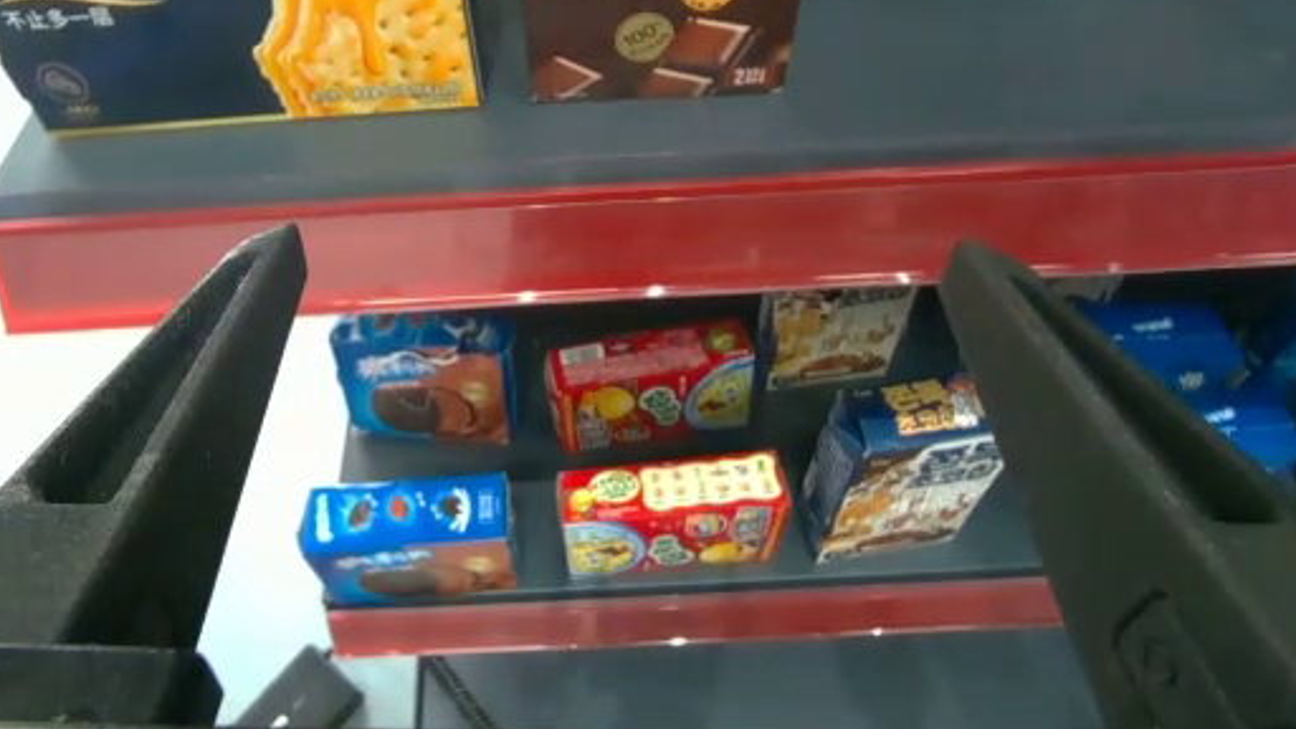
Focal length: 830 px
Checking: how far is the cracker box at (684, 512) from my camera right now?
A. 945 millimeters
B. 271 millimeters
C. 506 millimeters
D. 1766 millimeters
C. 506 millimeters
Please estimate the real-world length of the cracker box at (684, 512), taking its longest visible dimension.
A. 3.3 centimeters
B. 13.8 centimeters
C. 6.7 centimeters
B. 13.8 centimeters
